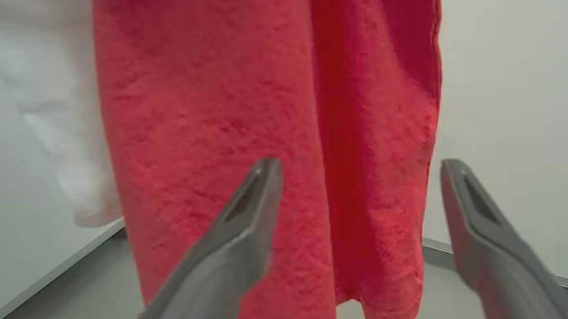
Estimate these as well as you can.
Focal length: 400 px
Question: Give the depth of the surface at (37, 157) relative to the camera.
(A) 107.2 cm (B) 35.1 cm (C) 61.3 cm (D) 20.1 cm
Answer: C

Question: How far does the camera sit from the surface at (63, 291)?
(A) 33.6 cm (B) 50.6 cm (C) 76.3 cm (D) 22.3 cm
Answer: C

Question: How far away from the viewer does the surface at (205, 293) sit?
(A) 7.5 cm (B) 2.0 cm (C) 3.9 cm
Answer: A

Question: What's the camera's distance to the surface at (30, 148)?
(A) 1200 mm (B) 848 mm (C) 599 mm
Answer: C

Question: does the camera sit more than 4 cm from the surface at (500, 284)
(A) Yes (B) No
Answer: A

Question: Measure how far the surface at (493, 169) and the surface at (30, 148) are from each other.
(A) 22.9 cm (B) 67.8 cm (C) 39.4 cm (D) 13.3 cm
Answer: B

